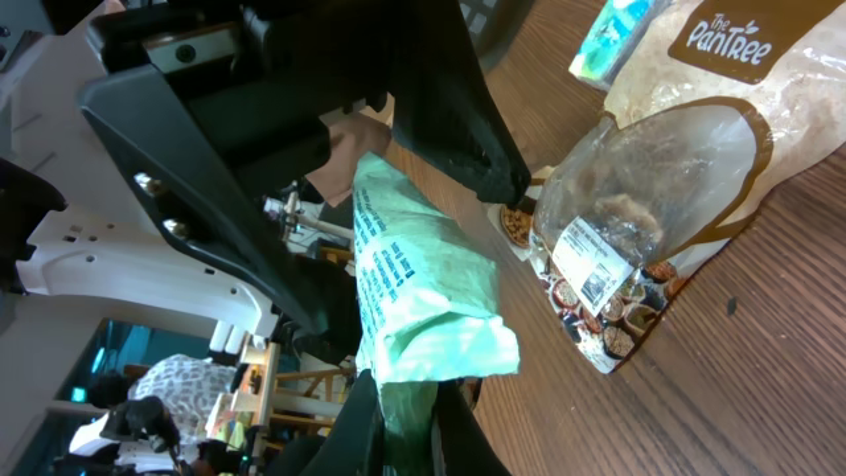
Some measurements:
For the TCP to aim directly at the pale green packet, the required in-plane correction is 0.00 m to the right and 0.03 m up.
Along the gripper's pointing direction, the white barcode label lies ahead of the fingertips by 0.15 m.
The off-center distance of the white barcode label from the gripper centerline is 0.10 m to the right.
